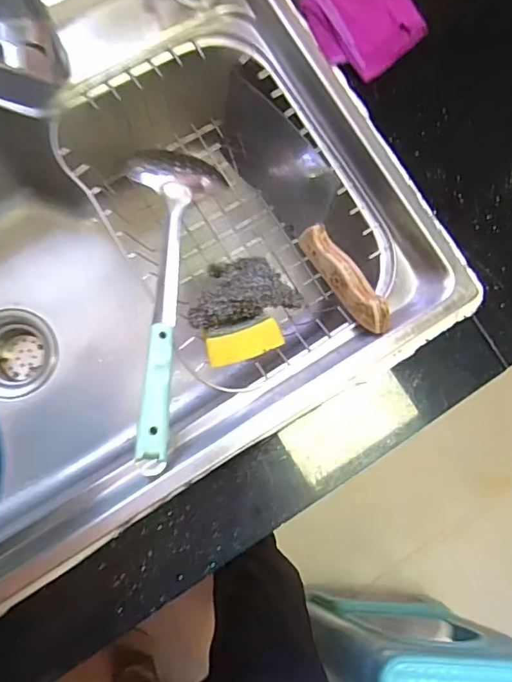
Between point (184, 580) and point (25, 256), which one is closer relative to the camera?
point (184, 580)

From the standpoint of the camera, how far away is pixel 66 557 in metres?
0.406

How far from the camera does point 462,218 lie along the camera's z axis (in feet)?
1.627

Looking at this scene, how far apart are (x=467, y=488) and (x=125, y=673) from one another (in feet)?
2.856

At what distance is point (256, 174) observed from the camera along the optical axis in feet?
2.017

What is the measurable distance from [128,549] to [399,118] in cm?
46.6

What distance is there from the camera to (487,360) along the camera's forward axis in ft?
1.569

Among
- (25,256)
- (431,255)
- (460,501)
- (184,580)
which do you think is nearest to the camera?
(184,580)

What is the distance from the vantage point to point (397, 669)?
2.266 ft

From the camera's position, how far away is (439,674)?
0.693 m

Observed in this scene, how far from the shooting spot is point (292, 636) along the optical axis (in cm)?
58.8

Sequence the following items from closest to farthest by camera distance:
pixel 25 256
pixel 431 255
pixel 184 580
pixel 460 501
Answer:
pixel 184 580 → pixel 431 255 → pixel 25 256 → pixel 460 501

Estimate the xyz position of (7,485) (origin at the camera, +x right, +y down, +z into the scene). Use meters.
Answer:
(-0.334, 0.194, 0.685)

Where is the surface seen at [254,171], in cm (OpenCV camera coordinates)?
(-0.3, -20.3, 61.5)

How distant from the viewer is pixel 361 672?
0.722m

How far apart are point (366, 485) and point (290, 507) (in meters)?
0.907

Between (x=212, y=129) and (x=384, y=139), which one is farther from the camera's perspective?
(x=212, y=129)

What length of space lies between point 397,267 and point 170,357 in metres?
0.232

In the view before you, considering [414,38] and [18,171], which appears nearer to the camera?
[414,38]

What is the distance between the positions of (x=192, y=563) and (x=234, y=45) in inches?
19.09

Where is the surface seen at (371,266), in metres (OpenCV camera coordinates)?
(0.113, -0.073, 0.505)

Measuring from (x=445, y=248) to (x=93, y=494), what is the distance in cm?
38.2

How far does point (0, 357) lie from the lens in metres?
0.679
